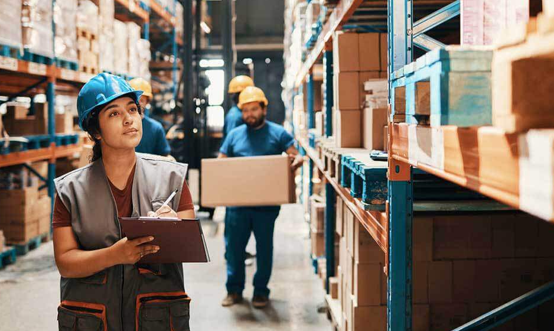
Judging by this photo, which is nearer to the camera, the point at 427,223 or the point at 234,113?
the point at 427,223

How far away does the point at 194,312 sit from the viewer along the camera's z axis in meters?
4.86

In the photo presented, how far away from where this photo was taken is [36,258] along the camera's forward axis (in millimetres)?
6529

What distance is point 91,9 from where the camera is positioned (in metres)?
7.64

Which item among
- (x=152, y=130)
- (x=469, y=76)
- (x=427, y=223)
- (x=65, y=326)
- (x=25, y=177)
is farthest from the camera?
(x=25, y=177)

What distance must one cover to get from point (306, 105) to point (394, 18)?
19.5 ft

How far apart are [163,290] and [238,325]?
2474mm

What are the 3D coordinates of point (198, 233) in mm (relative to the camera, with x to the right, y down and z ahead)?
(-320, 277, 2129)

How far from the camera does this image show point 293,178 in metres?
4.93

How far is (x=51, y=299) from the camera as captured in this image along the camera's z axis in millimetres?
5125

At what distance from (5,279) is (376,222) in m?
4.73

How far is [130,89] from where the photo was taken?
2.30 metres

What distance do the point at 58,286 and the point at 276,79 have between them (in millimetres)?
14741

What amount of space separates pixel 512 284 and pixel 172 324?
1825mm

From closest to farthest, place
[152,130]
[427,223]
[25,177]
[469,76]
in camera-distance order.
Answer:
[469,76], [427,223], [152,130], [25,177]

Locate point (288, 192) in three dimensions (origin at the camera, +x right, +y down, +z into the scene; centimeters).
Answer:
(10, 25, 479)

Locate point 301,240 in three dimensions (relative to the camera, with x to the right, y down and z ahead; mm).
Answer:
(368, 1135, 7949)

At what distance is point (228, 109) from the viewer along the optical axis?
929 cm

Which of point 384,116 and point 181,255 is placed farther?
point 384,116

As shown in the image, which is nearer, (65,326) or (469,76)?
(469,76)

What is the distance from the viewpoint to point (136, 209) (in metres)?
2.22

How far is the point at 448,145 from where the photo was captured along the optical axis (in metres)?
1.40

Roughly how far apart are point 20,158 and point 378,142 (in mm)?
4749
